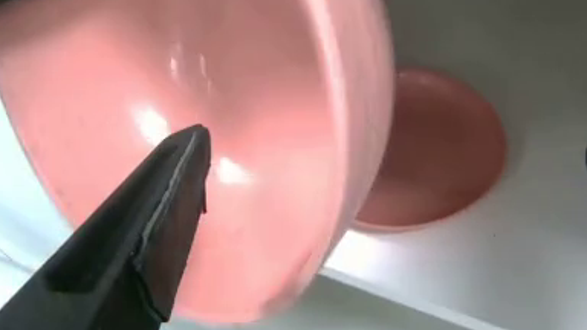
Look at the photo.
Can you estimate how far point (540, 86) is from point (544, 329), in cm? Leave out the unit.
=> 22.8
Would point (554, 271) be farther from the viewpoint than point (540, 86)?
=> No.
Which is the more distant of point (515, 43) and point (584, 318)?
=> point (515, 43)
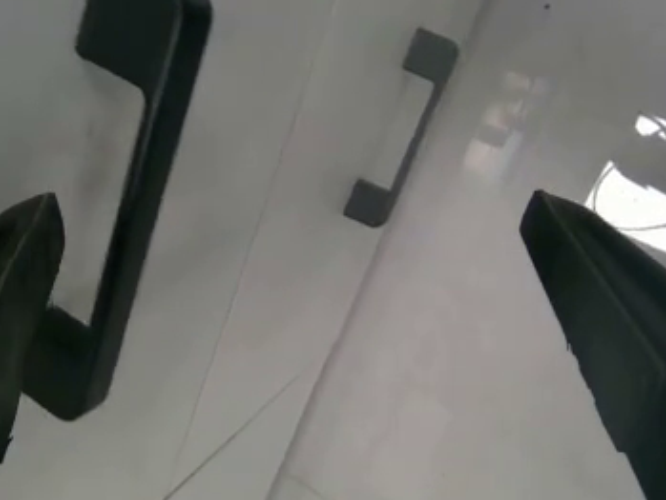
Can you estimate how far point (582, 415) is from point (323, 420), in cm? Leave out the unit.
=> 22.6
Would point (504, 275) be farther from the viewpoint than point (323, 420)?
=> No.
